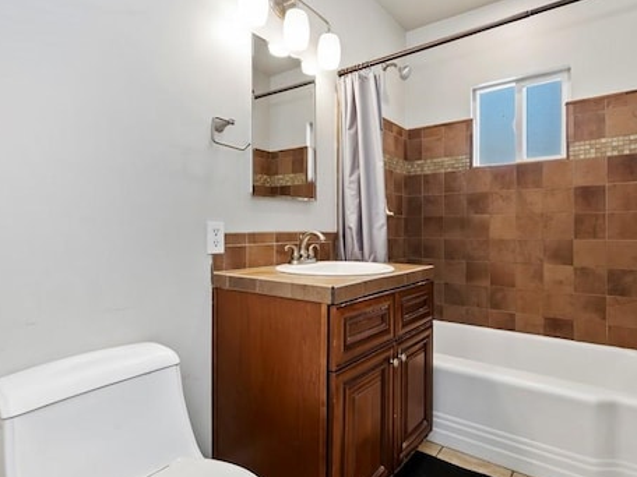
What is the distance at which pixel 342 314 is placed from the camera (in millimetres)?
1152

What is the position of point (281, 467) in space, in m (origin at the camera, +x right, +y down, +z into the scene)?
(-0.11, 0.76, 1.25)

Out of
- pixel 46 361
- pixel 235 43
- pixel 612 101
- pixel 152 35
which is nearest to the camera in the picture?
pixel 46 361

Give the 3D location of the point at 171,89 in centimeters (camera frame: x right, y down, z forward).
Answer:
(-51, -52, 130)

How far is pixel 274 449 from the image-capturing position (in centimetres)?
127

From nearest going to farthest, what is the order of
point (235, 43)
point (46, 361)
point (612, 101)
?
point (46, 361) → point (235, 43) → point (612, 101)

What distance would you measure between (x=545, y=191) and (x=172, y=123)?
2128 mm

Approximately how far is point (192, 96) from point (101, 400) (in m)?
1.01

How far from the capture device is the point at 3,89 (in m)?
0.96

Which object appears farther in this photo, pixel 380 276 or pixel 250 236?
pixel 250 236

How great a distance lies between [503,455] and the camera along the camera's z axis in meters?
1.65

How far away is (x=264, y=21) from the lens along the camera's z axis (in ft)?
4.82

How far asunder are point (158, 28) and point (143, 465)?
4.40 feet

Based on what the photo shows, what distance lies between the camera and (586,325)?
2.08m

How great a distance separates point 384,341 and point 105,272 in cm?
96

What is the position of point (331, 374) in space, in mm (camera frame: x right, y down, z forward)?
(47, 414, 1131)

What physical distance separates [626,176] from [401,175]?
53.7 inches

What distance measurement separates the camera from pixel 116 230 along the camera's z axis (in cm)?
118

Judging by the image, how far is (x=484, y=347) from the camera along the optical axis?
2.36m

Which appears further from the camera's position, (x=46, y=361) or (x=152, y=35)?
(x=152, y=35)

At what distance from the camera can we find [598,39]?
1963mm

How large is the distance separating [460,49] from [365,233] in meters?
1.57
